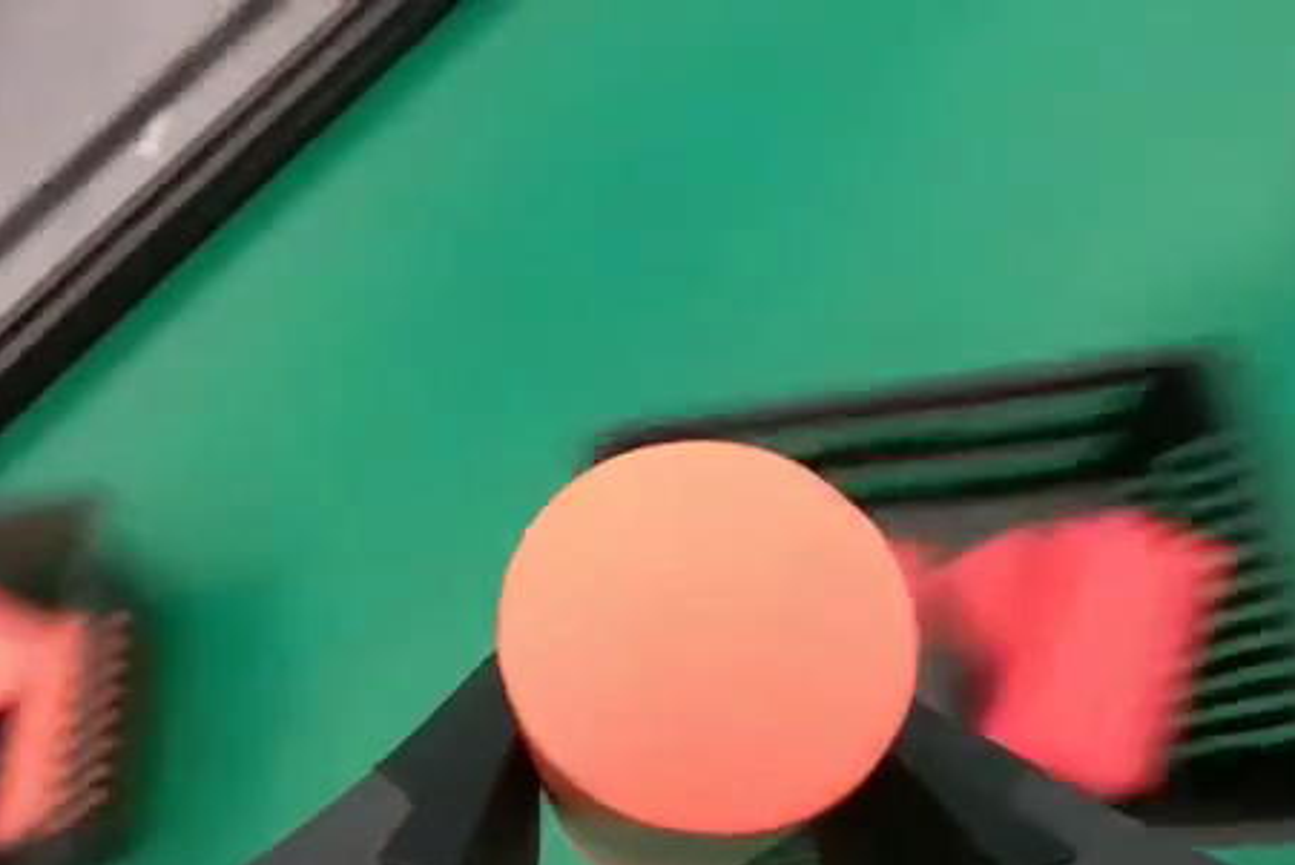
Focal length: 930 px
With the gripper opened to 2.2 inches, will the round pink block fit between the fingers? Return a boolean. True
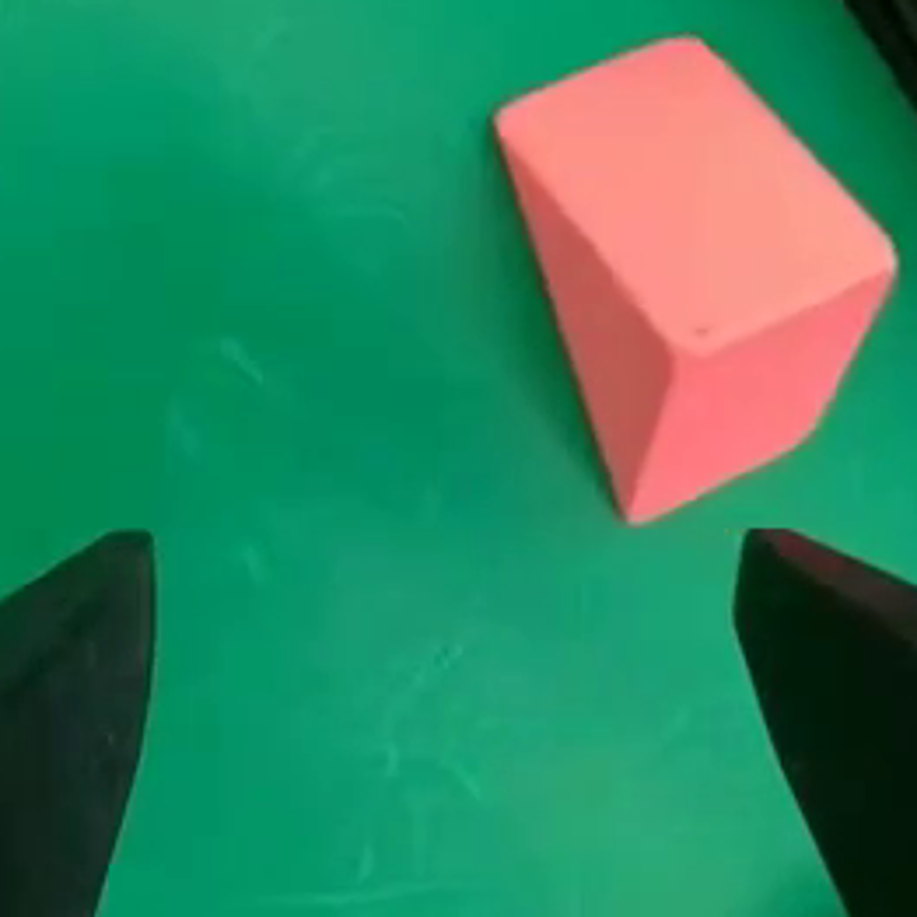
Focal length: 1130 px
With the gripper opened to 0.6 inches, will the red block fit between the fingers? Return a boolean. False
